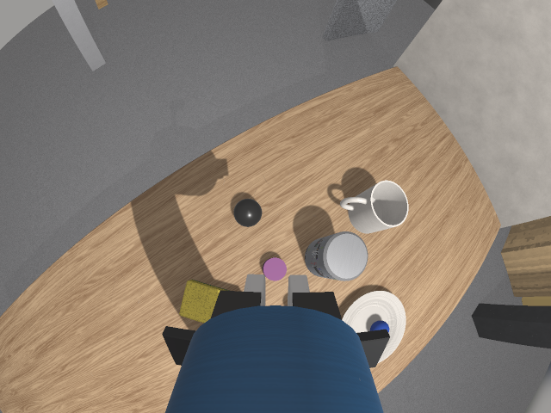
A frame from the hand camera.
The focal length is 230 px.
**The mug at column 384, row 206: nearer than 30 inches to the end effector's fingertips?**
Yes.

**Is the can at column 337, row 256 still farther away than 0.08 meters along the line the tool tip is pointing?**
Yes.

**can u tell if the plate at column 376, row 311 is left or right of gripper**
Right.

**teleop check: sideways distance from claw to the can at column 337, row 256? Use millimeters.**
Right: 85 millimeters.

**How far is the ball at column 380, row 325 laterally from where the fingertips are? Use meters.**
Right: 0.197 meters.

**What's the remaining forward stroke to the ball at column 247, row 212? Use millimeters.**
About 246 millimeters.

